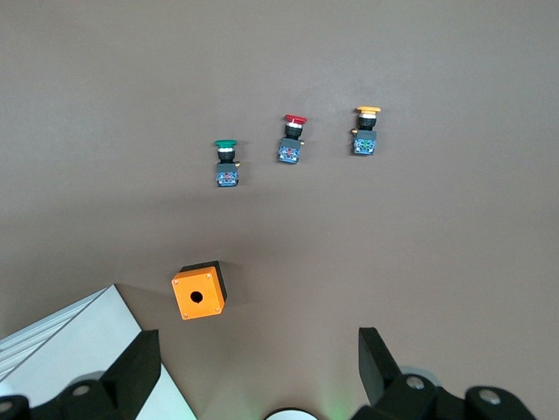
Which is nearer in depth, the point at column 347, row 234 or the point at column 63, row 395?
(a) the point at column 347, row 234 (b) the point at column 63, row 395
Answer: b
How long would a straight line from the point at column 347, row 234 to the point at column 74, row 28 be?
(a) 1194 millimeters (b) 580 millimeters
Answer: b
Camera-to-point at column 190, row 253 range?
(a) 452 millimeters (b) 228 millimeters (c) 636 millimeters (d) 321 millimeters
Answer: c
